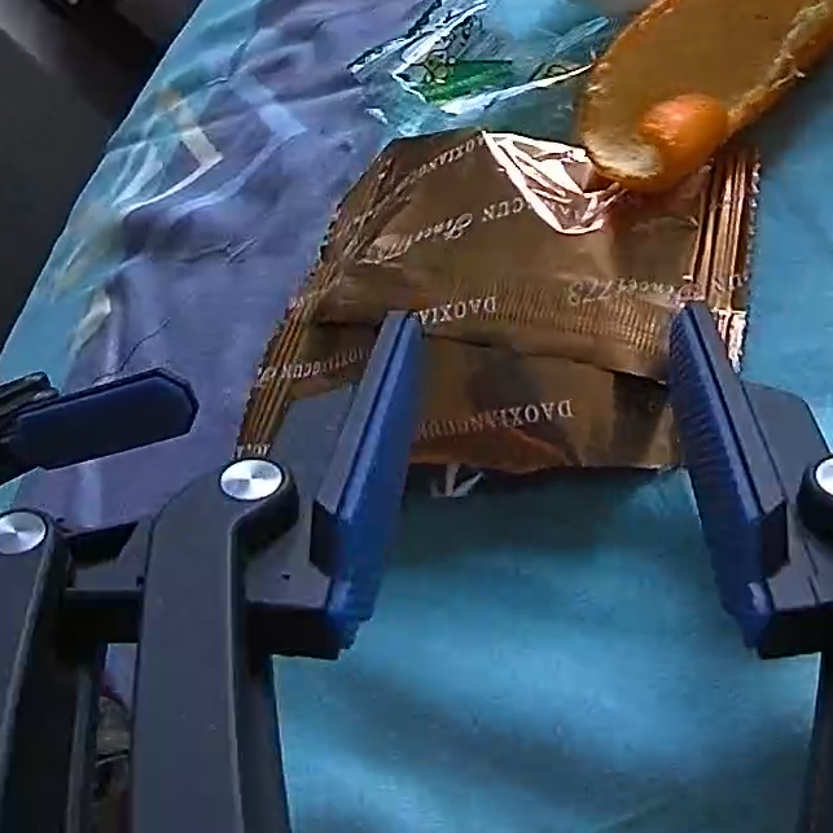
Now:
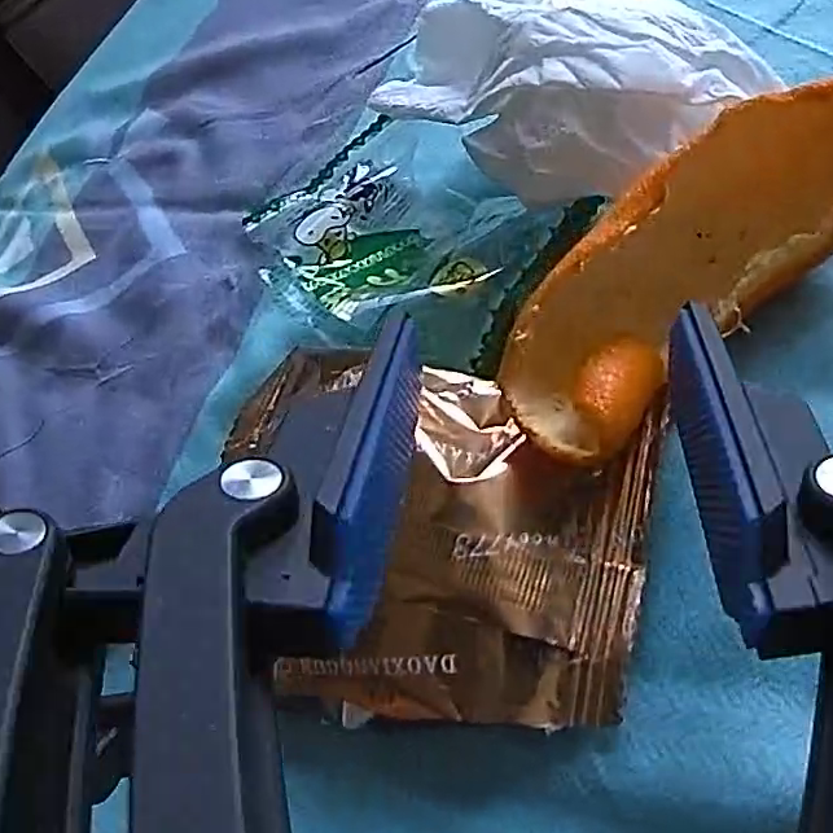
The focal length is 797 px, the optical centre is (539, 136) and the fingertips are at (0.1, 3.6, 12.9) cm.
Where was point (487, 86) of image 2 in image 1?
out of view
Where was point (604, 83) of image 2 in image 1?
out of view
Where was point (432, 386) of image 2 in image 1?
[534, 154]
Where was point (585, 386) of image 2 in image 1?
[655, 122]
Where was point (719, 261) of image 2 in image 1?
[771, 23]
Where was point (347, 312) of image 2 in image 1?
[452, 107]
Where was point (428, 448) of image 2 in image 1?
[537, 207]
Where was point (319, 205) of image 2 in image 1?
[421, 35]
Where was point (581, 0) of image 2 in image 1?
out of view
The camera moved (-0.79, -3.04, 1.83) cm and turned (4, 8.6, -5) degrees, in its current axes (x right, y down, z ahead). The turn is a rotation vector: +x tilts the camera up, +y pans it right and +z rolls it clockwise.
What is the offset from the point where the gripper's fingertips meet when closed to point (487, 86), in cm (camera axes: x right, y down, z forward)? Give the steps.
In image 1: out of view, so can't triangulate
Depth by eye ~ 17.2 cm
Right of the camera = (x - centre x) * depth / focal length = (487 - 539) * 17.2 / 797 = -1.1 cm
Down from the camera = (y - centre y) * depth / focal length = (86 - 136) * 17.2 / 797 = -1.1 cm
Offset = (right, down, depth) - fingertips = (-1.1, -1.1, 17.2) - (0.1, 3.6, 12.9) = (-1.2, -4.7, 4.3) cm
Between the fingers? no
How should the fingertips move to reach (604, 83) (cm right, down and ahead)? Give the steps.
In image 1: out of view, so can't triangulate
Depth by eye ~ 15.6 cm
Right of the camera = (x - centre x) * depth / focal length = (604 - 539) * 15.6 / 797 = 1.3 cm
Down from the camera = (y - centre y) * depth / focal length = (83 - 136) * 15.6 / 797 = -1.0 cm
Offset = (right, down, depth) - fingertips = (1.3, -1.0, 15.6) - (0.1, 3.6, 12.9) = (1.2, -4.6, 2.7) cm
Between the fingers? no
